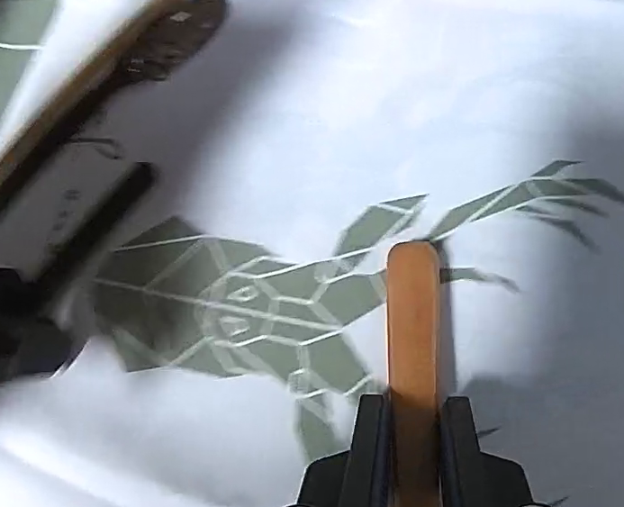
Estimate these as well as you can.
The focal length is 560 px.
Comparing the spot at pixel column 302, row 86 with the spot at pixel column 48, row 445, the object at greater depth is the spot at pixel column 302, row 86.
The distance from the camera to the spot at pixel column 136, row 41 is 8.2 inches.
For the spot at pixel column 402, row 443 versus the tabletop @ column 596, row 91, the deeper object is the tabletop @ column 596, row 91.
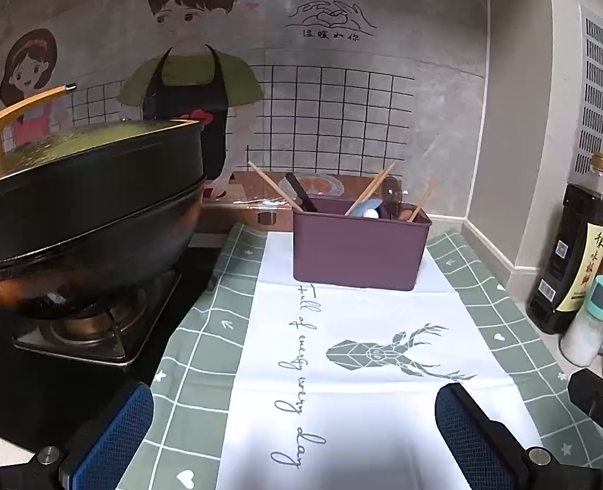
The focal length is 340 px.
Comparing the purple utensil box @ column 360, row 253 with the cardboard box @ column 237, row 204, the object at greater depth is the cardboard box.
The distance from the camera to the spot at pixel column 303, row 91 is 21.0 inches.
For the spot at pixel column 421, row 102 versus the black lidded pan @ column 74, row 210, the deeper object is the spot at pixel column 421, row 102.
